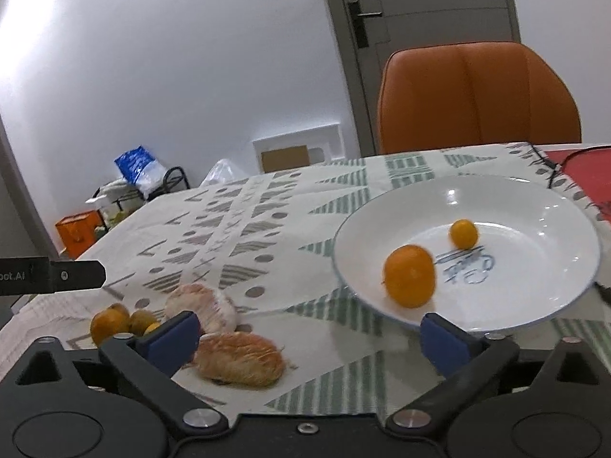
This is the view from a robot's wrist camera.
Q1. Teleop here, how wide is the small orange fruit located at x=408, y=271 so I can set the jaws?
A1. Around 3.5 centimetres.

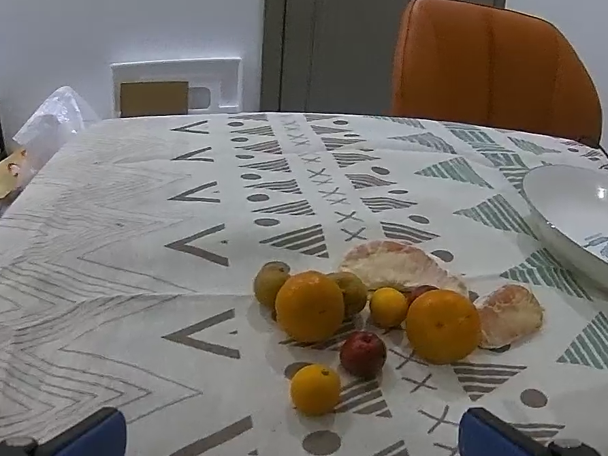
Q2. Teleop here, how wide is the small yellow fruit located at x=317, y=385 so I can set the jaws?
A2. Around 2.4 centimetres.

